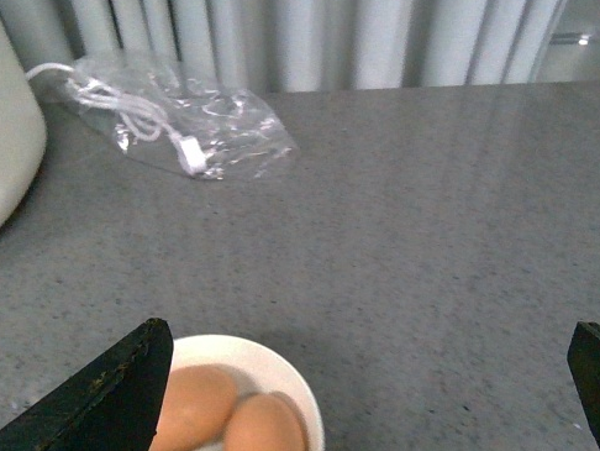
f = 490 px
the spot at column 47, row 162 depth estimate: 0.466 m
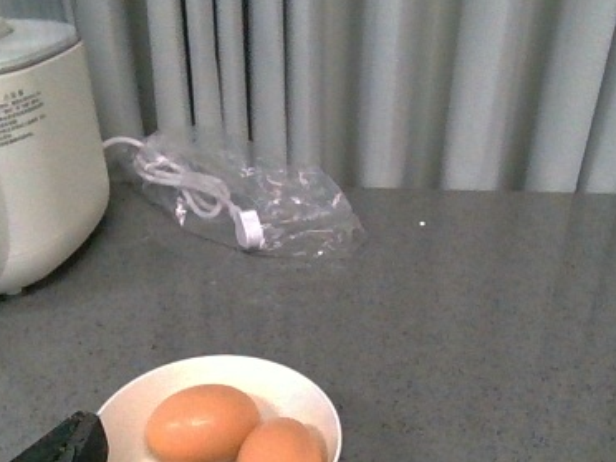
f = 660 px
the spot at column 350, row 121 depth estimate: 0.696 m
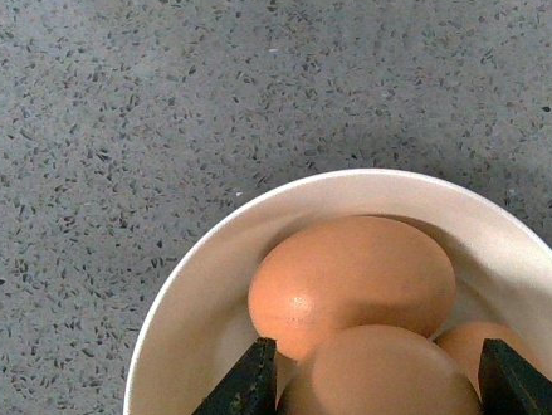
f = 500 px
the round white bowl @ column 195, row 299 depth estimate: 0.132 m
